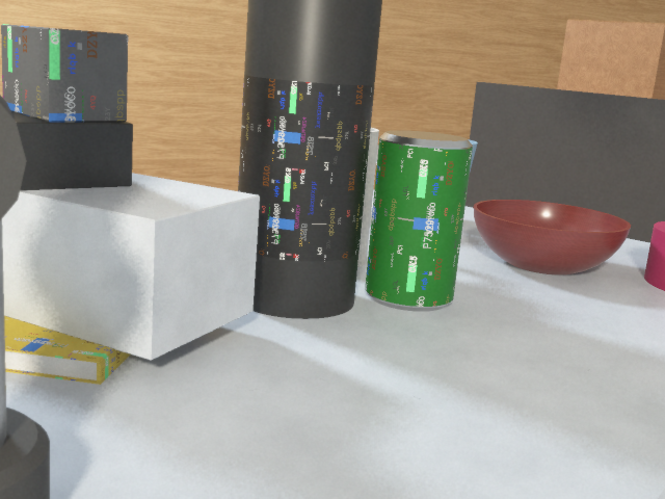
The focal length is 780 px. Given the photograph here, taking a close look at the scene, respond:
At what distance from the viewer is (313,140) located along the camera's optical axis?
49.4 centimetres

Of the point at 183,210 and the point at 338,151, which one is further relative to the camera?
the point at 338,151

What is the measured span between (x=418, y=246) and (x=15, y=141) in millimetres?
354

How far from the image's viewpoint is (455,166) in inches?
21.08

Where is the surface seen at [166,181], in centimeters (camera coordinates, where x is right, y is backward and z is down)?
(-10.4, -49.1, -4.3)

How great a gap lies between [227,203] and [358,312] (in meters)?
0.149

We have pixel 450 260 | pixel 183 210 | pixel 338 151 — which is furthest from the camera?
pixel 450 260

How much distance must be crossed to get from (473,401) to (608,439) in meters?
0.069

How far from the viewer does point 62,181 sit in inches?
17.27

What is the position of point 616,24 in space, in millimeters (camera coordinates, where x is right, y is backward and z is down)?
(873, -2416, -691)

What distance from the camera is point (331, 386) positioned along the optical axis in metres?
0.423

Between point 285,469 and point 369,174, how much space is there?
1.148 ft

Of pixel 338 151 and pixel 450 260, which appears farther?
pixel 450 260

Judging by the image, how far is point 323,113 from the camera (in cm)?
49.1

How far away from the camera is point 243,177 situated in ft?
1.714

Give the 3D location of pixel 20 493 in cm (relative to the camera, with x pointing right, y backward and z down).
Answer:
(-10.3, -25.6, 8.0)

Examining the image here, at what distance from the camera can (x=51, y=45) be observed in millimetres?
417

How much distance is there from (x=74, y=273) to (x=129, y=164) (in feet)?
0.261

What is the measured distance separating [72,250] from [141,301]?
0.051 meters

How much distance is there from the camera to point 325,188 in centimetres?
50.4

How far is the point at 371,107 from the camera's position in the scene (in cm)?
52.2

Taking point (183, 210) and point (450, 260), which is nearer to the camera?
point (183, 210)

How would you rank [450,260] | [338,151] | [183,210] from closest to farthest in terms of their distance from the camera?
[183,210], [338,151], [450,260]
